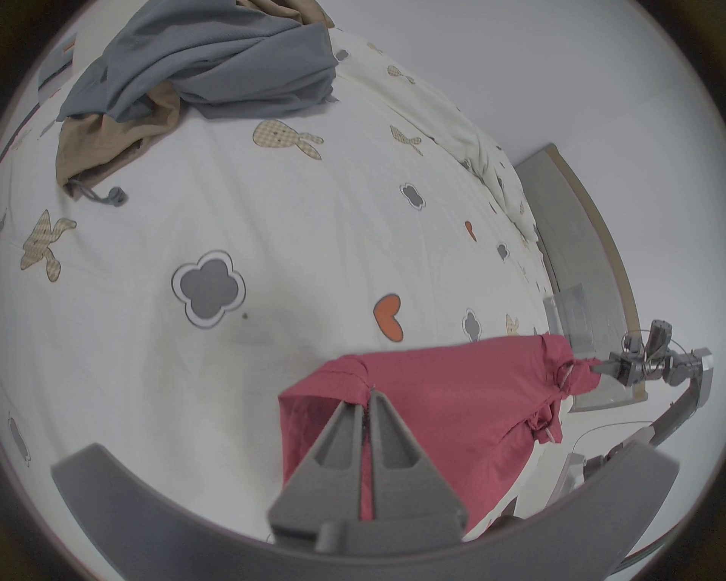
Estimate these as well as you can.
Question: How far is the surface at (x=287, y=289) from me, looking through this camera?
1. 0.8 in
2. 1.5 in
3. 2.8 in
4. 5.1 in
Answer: 4

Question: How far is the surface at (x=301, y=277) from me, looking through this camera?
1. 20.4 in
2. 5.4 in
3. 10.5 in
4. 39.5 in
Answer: 2

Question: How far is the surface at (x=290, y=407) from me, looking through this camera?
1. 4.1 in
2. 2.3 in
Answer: 1

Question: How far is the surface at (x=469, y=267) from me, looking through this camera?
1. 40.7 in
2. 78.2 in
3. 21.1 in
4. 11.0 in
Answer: 4

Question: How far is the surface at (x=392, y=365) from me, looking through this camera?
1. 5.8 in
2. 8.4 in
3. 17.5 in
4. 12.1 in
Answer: 1

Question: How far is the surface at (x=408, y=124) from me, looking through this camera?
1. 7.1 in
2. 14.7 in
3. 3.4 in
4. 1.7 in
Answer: 2

